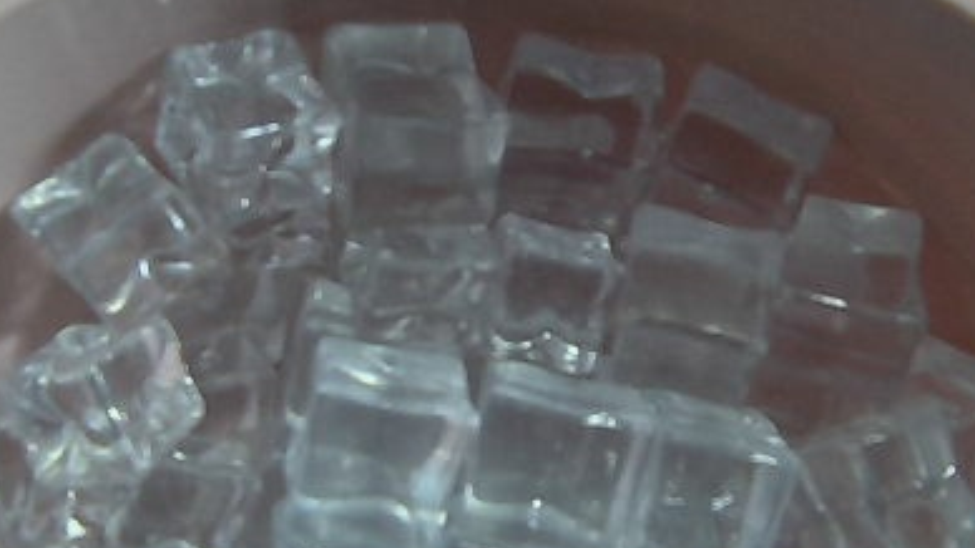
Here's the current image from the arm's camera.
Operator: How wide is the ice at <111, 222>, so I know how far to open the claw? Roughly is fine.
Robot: Approx. 2cm
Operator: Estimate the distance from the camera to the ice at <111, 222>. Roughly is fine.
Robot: Approx. 16cm
